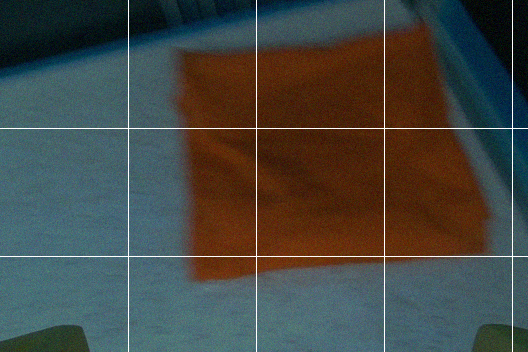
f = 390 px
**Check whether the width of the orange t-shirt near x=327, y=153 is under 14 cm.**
no

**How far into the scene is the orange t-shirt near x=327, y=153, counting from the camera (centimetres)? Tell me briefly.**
Somewhere near 31.1 cm.

